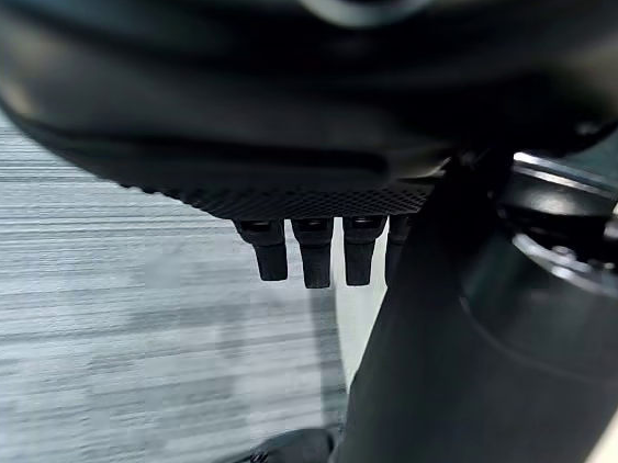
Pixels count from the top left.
Depth comparison of the spot at pixel x=180, y=316 and the spot at pixel x=337, y=195: the farther is the spot at pixel x=180, y=316.
The picture puts the spot at pixel x=137, y=155 at a depth of 65 millimeters.
The spot at pixel x=580, y=452 sits 59 millimeters from the camera.
Along the camera's viewing axis, the spot at pixel x=393, y=145 is 61 millimeters out.
